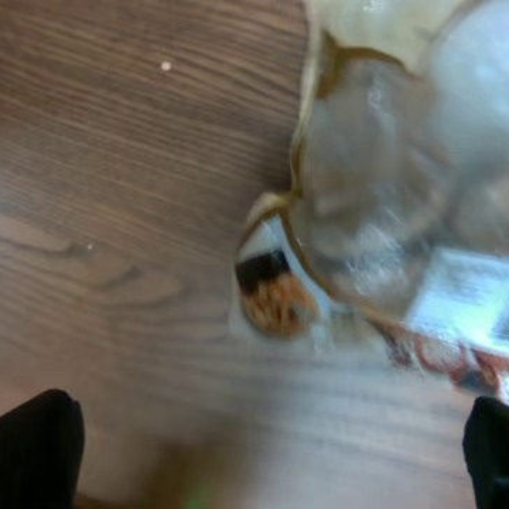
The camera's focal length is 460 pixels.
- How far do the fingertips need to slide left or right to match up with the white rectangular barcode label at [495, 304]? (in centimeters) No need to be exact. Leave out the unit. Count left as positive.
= -8
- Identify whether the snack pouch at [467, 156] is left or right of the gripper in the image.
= right
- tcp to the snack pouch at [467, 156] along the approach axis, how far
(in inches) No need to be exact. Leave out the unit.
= 4
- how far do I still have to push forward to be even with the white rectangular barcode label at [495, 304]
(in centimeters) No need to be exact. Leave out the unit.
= 7
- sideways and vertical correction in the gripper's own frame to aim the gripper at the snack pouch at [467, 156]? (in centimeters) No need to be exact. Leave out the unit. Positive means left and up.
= (-8, 3)
